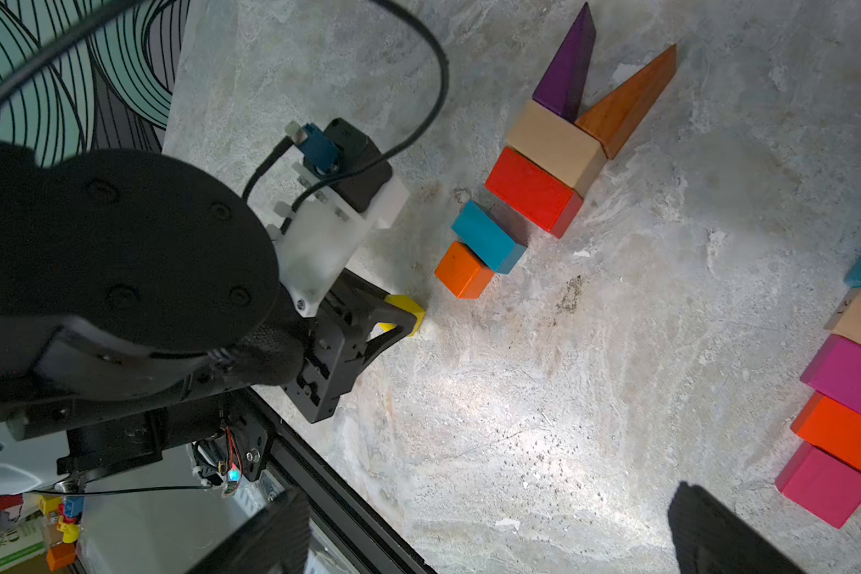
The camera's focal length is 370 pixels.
camera range to the red block at (x=532, y=188) (centimeters): 24.7
the orange cube at (x=463, y=269) width estimate (centimeters): 3.8
depth reading for the brown wedge at (x=629, y=102) (centimeters): 22.5
farther from viewpoint the pink block at (x=823, y=485) vs the purple wedge at (x=567, y=69): purple wedge
distance the red block at (x=532, y=188) to the orange cube at (x=463, y=269) (centimeters): 7.2
the teal cuboid at (x=486, y=234) observed depth (centimeters): 26.4
the orange cube at (x=463, y=269) observed depth (centimeters): 27.4
